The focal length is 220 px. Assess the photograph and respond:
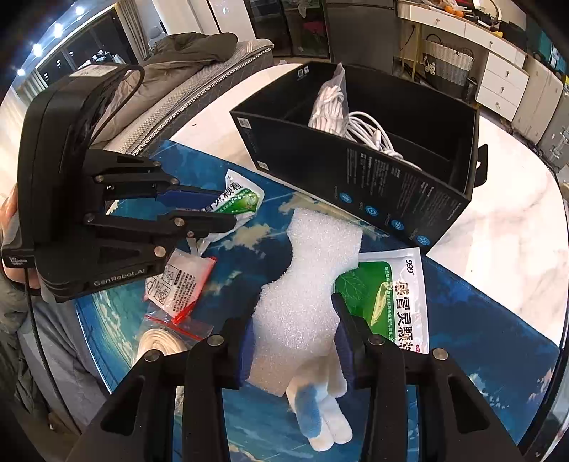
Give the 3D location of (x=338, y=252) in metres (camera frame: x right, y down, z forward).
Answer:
(0.020, 0.003, 0.103)

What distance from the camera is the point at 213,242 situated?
0.175m

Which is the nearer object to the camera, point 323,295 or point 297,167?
point 323,295

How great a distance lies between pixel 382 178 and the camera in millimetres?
109

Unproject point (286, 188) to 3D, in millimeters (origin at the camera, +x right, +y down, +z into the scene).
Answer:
(-8, -49, 183)

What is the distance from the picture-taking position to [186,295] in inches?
5.64

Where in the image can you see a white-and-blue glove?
(316, 408)

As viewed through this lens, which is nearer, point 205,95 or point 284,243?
point 284,243

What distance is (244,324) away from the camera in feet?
0.291

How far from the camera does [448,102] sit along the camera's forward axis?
0.114m

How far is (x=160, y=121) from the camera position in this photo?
1.949ft

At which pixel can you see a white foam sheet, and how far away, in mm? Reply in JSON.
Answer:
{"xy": [305, 277], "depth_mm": 101}

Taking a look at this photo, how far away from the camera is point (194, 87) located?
2.062 feet

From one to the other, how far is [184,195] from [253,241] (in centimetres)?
6.5

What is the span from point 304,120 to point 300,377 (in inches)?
8.83

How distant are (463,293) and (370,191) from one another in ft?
0.336

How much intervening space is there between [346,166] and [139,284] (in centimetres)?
20.8

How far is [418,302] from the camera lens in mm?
128

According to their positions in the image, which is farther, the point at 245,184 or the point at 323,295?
the point at 245,184
